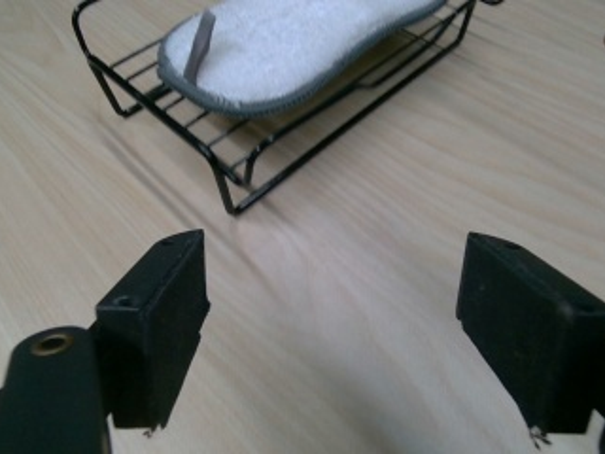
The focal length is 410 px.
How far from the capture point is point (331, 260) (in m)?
0.19

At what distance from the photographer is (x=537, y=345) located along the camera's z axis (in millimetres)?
75

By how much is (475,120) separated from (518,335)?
0.18 meters

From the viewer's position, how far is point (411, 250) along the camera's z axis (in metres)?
0.19

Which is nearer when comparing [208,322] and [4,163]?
[208,322]

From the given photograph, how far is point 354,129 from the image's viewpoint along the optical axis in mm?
234

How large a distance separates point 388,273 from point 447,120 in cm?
10.6

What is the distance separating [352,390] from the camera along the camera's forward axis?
0.16 metres

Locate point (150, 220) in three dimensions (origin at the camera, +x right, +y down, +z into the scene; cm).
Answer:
(-7.6, -0.3, 20.4)

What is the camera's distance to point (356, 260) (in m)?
0.19

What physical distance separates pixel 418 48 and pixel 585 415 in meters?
0.25

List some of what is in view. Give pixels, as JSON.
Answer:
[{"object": "basket", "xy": [271, 142]}]

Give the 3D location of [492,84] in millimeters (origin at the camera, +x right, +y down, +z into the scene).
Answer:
(116, -87, 252)

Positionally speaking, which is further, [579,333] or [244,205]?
[244,205]

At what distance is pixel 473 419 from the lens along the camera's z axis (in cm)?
15.2

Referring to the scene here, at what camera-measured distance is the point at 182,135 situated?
0.580 ft

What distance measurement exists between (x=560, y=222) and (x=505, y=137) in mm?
57

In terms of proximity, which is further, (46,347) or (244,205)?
(244,205)
